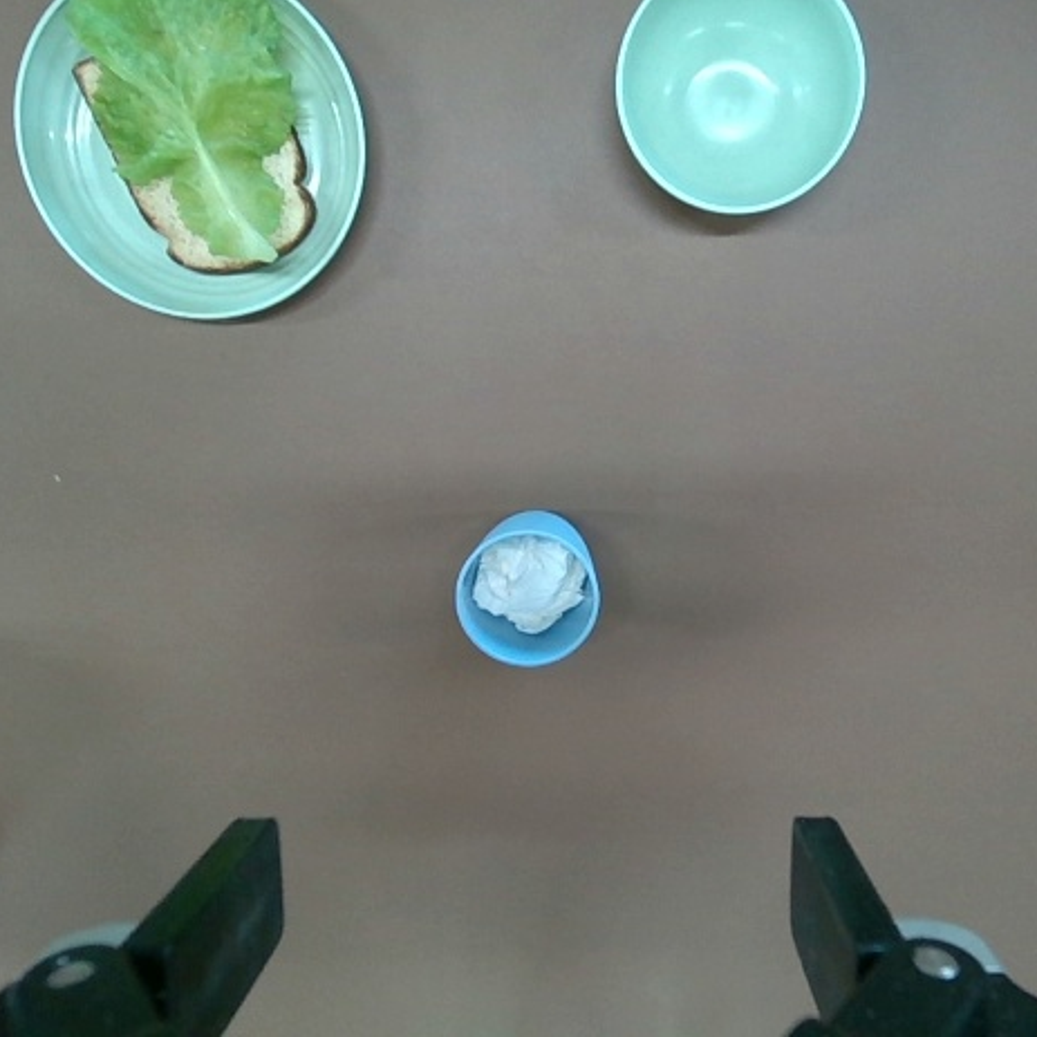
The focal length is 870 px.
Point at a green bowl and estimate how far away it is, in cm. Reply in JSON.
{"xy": [744, 57], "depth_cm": 50.1}
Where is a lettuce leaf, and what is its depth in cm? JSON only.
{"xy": [195, 101], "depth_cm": 48.0}
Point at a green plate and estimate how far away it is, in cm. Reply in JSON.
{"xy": [81, 198], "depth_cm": 51.0}
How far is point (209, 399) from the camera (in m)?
0.55
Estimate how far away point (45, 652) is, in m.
0.59
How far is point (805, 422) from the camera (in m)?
0.56
